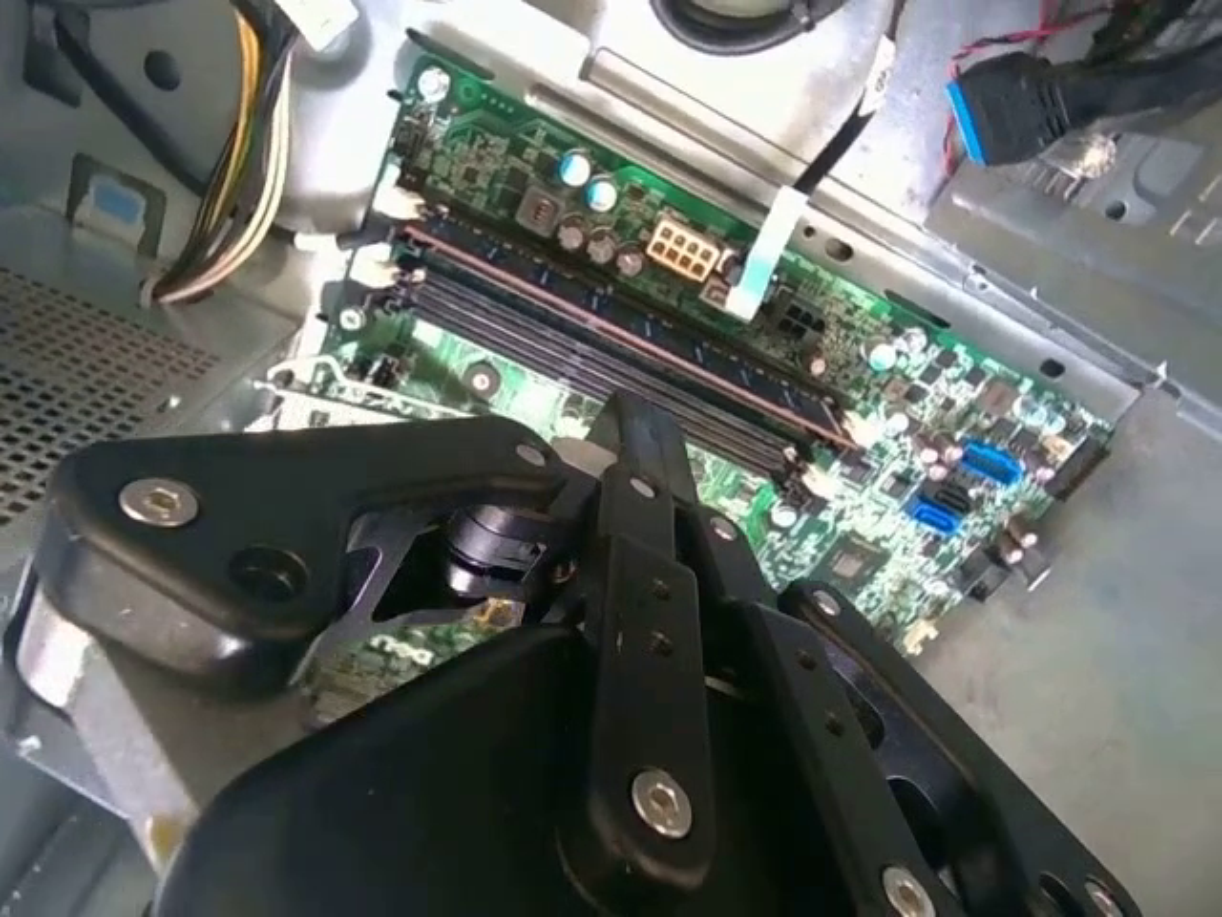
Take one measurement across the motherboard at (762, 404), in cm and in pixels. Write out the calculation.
Real size ≈ 23.5 cm
Opposite edges: (375, 245), (1037, 517)
Size in pixels = √((1037 − 375)² + (517 − 245)²) = 716 px
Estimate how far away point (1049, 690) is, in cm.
23.7
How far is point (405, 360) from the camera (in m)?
0.24
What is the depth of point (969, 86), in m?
0.17
